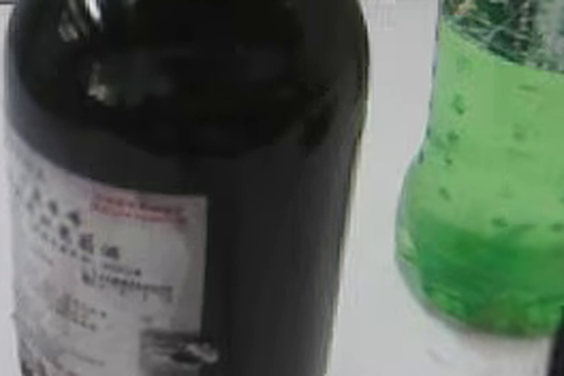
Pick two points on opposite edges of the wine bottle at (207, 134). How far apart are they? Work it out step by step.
True span: about 5.3 cm
Endpoints: (7, 134), (359, 134)
Span in pixels = 359 - 7 = 352 px
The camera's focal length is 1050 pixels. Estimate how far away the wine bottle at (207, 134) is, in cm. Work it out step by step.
Depth = focal length * true span / span in pixels = 1050 * 5.3 / 352 = 15.8 cm
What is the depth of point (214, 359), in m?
0.17
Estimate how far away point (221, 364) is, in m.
0.17
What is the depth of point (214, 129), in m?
0.14
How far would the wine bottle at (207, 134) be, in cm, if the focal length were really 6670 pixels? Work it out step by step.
Depth = focal length * true span / span in pixels = 6670 * 5.3 / 352 = 100.4 cm
